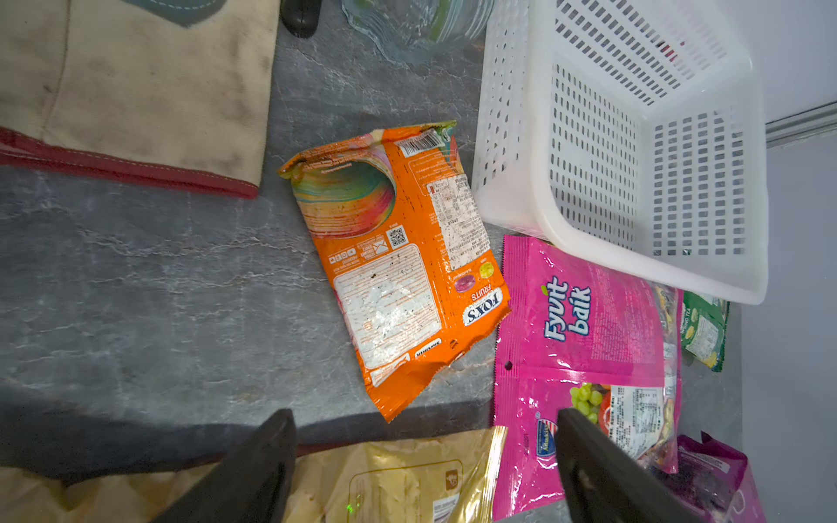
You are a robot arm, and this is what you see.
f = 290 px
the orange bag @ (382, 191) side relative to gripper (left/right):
left
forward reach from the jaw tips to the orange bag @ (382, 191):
121 millimeters
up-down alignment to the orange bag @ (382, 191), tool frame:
up by 39 millimeters
